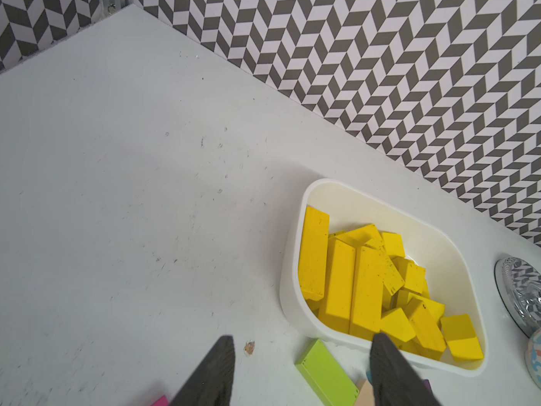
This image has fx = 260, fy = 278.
the lime-green block approach depth from the gripper tips: 0.085 m
L/R offset from the jaws to the lime-green block: Right 0.036 m
up-down alignment to the lime-green block, tool frame: Down 0.172 m
